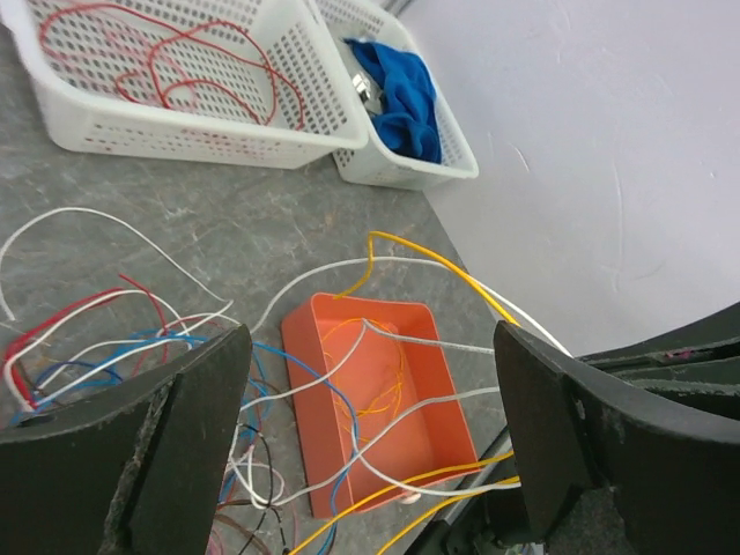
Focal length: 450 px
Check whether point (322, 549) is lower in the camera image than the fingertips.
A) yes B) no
A) yes
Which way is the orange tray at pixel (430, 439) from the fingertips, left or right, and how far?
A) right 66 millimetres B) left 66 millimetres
A) right 66 millimetres
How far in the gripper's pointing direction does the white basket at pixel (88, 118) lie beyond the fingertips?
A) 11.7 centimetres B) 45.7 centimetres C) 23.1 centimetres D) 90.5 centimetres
C) 23.1 centimetres
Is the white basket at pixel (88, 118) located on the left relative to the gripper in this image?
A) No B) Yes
B) Yes
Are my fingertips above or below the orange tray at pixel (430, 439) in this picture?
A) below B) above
B) above
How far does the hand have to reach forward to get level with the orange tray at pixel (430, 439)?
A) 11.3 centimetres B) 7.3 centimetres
A) 11.3 centimetres
